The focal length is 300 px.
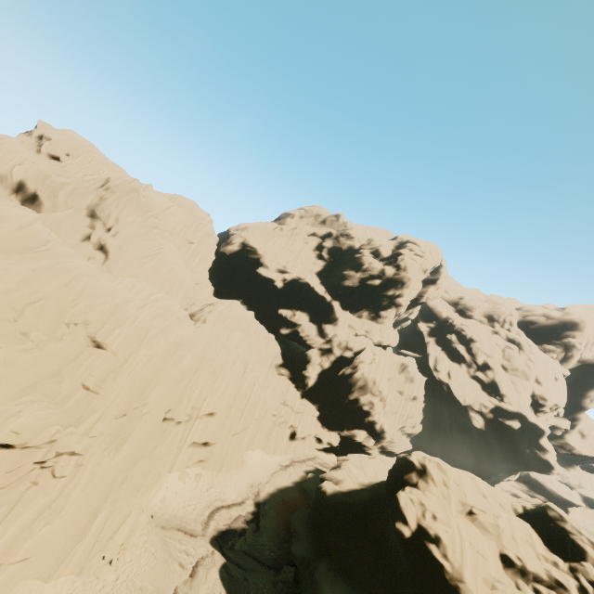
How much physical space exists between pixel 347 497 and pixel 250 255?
39303mm

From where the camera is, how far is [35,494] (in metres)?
15.0

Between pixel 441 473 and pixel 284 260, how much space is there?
40.6 metres

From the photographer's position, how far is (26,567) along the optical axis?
13641 mm

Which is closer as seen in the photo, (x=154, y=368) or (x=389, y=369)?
(x=154, y=368)

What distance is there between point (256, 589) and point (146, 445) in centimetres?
1206

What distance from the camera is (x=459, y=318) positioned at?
6488 centimetres

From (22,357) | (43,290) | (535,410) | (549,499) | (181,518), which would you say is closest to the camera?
(22,357)

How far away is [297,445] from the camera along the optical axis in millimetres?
39312

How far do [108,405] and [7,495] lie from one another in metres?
5.56

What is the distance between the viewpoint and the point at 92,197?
3500cm

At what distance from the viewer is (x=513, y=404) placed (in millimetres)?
48469

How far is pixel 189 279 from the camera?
39.0 m

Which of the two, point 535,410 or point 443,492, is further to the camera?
point 535,410

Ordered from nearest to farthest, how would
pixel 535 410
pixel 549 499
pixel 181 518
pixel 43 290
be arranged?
pixel 43 290, pixel 181 518, pixel 535 410, pixel 549 499

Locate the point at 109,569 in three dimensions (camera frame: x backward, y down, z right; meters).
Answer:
(-15.80, 14.50, -10.00)

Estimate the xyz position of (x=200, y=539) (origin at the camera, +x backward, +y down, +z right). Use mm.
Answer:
(-19984, 16331, -6464)

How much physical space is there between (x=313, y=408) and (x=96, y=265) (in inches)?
1271

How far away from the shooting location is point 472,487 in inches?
730

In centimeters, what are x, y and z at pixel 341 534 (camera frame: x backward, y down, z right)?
(-2098, 1675, 311)

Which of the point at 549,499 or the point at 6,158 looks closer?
the point at 6,158

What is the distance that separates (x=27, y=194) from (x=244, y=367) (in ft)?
96.0

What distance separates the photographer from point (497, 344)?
58781 mm
